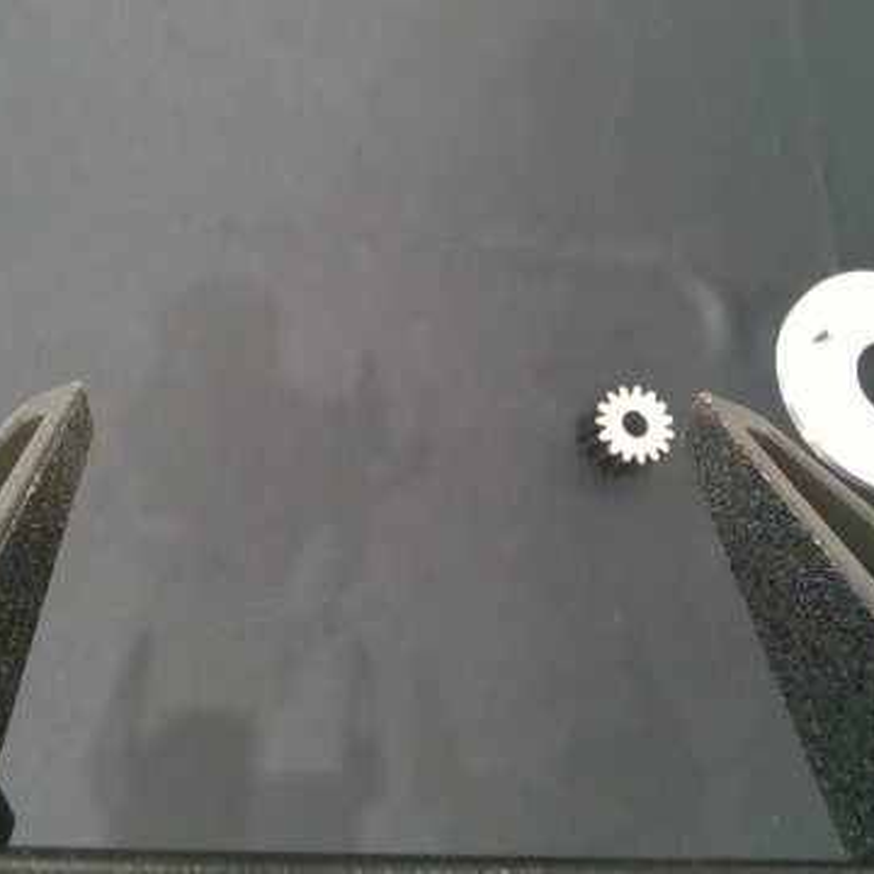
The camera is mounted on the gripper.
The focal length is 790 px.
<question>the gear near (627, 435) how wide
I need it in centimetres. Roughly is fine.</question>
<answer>5 centimetres</answer>
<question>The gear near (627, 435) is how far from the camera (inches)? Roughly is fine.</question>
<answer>16 inches</answer>
